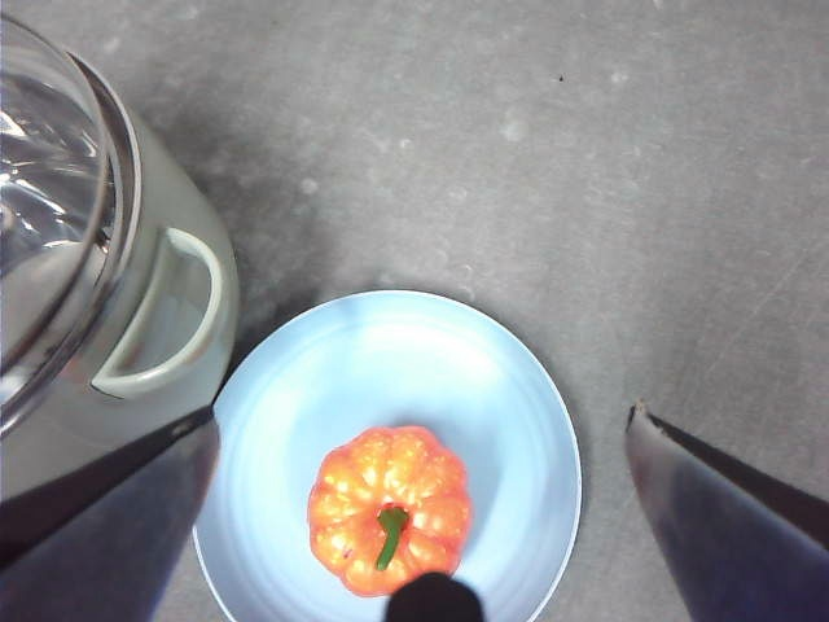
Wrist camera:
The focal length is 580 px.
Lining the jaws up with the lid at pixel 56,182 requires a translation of 213 millimetres left and 18 millimetres up.
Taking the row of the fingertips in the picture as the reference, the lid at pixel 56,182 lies above it.
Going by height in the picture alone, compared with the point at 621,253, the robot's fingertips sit lower.
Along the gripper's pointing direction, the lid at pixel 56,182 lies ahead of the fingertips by 230 millimetres.
